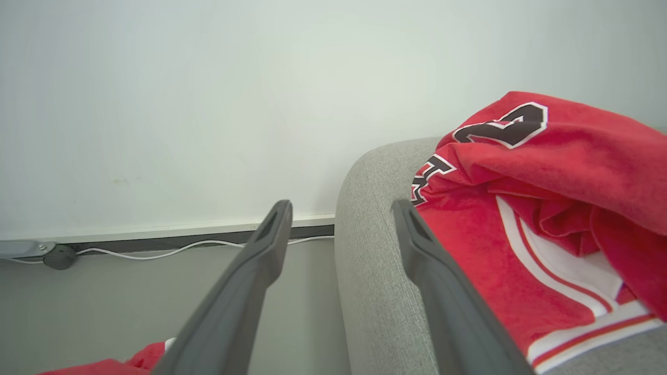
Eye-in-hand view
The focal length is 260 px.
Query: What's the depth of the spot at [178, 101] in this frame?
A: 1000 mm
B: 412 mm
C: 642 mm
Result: B
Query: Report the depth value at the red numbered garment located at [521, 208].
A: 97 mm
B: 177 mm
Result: B
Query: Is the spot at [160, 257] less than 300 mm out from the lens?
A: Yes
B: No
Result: B
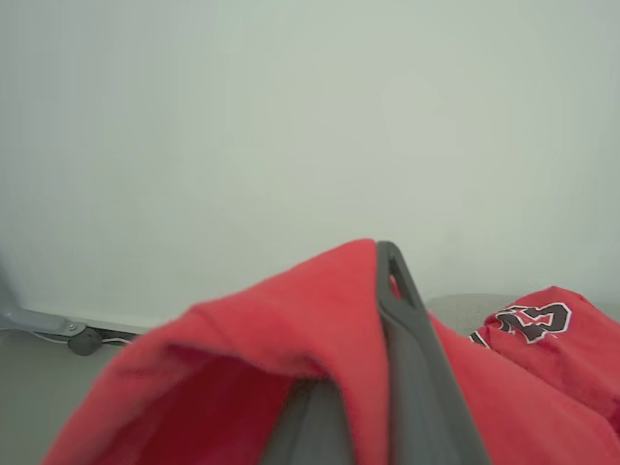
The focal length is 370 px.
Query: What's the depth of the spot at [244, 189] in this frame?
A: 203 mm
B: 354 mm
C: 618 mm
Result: C
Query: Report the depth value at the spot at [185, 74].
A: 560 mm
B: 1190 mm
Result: A
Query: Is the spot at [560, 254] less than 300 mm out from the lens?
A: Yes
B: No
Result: B
